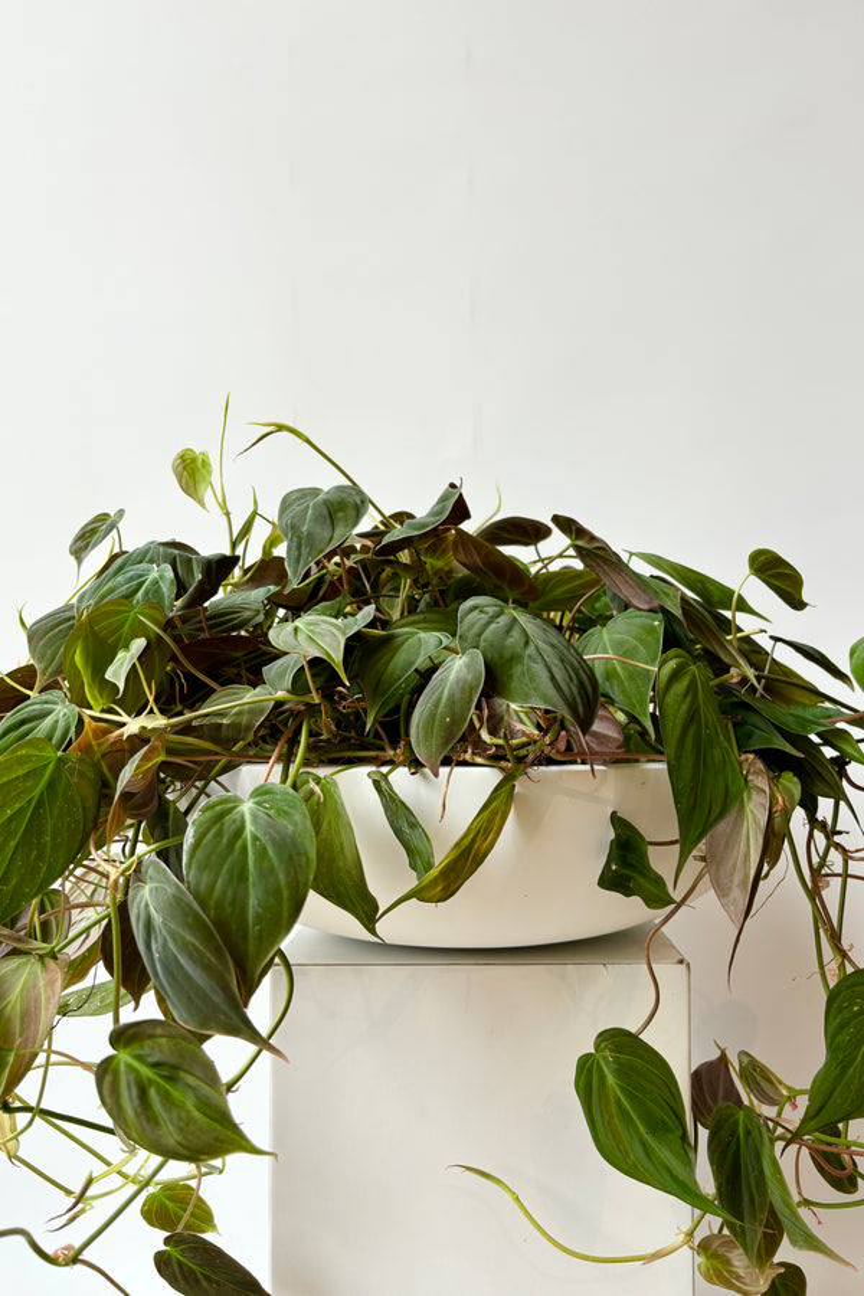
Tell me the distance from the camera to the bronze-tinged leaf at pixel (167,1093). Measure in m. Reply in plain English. 0.789 meters or so.
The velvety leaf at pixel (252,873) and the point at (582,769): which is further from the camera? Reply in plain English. The point at (582,769) is farther.
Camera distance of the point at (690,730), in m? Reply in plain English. Estimated at 0.859 meters.
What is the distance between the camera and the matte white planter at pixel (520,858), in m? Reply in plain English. Maybe 0.921 meters.
